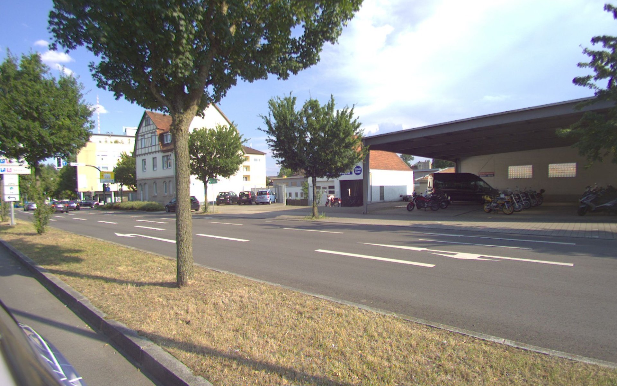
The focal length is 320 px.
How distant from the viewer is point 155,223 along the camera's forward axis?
62.2ft

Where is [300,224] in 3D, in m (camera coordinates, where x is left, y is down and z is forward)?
(0.15, 1.63, 16.53)

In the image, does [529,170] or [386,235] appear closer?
[386,235]

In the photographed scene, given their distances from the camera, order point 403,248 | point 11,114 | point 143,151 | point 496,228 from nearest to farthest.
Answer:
point 403,248
point 11,114
point 496,228
point 143,151

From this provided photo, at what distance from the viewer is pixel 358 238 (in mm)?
10912

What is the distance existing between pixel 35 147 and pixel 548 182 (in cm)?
3736

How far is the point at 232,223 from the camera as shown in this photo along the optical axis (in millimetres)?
18408

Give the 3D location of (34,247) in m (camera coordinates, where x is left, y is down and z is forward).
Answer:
(7.51, 1.51, 8.96)

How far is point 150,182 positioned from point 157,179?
6.99 ft

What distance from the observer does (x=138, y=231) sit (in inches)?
567

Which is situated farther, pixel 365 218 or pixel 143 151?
pixel 143 151

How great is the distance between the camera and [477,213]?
19.1m

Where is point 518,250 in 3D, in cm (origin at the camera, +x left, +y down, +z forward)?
(-539, 142, 807)

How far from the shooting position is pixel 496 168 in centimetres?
3318

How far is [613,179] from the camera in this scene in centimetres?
2684

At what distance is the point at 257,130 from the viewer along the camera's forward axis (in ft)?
63.9

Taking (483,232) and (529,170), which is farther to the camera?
(529,170)

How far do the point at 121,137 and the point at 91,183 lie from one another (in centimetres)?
1161

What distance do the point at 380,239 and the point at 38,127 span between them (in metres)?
11.7

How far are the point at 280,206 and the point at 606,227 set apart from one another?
26.3m

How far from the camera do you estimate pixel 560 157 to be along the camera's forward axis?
29.3m

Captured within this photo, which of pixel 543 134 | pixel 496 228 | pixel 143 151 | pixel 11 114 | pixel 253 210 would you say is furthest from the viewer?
pixel 143 151

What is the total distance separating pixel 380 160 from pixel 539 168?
1503cm
